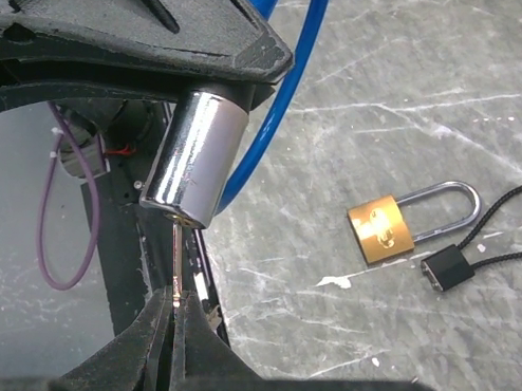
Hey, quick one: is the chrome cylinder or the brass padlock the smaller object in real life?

The chrome cylinder

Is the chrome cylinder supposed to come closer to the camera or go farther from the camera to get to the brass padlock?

Farther

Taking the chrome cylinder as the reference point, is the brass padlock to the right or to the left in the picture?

Right

